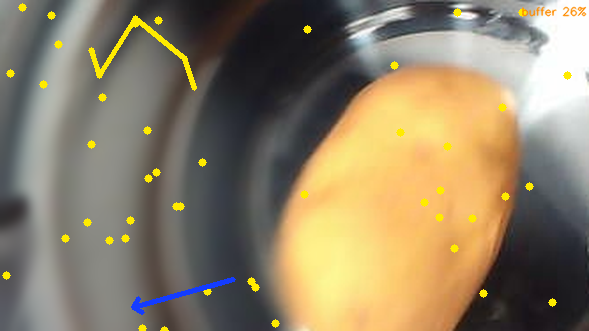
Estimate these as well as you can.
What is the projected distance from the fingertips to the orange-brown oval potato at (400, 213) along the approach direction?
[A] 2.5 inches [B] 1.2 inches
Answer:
[A] 2.5 inches
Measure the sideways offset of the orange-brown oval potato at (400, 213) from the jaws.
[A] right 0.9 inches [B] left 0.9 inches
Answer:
[A] right 0.9 inches
